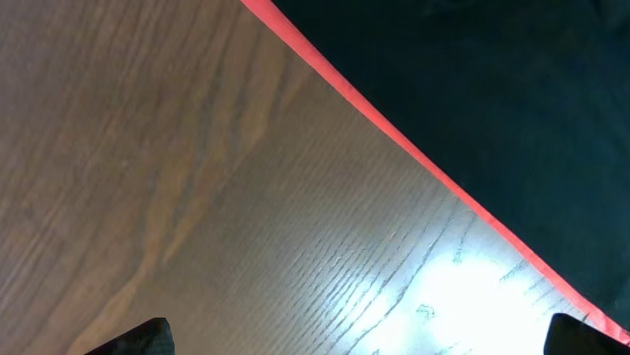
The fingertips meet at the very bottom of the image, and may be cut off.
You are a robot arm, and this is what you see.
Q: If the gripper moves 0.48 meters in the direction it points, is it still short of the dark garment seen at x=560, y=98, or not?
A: No.
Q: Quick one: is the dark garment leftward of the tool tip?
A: No.
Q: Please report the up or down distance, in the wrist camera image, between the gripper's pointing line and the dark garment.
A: Up by 0.032 meters.
